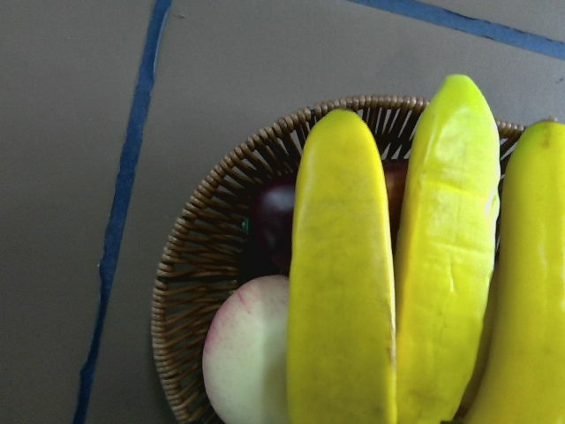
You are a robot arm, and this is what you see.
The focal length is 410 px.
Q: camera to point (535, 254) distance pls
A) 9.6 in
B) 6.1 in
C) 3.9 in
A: B
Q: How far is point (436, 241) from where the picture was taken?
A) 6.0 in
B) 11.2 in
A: A
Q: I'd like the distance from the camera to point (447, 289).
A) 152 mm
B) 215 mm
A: A
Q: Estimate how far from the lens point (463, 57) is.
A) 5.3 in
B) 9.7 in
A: B
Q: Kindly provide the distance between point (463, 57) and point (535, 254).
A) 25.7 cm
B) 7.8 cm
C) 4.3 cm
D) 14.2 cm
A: D
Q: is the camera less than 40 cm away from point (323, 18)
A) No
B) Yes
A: B
